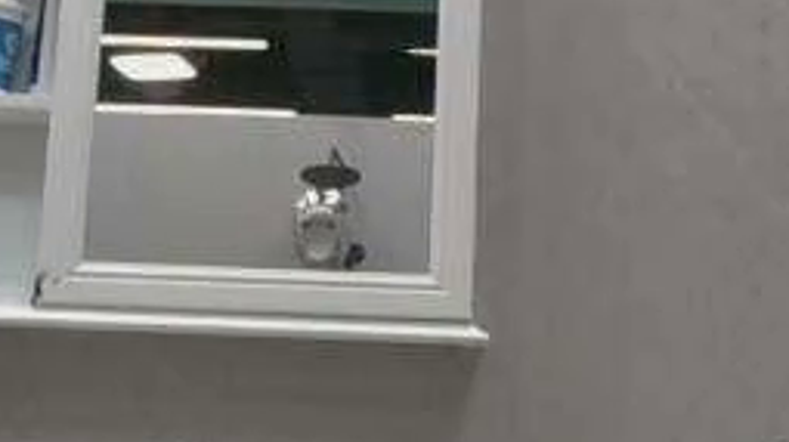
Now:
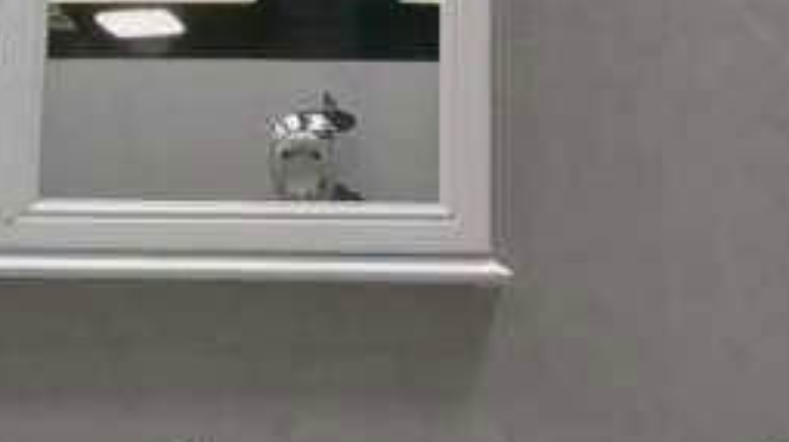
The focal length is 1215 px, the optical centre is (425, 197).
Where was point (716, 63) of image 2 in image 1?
[677, 155]
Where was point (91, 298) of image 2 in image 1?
[123, 347]
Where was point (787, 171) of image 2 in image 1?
[737, 252]
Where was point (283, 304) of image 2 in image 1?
[291, 357]
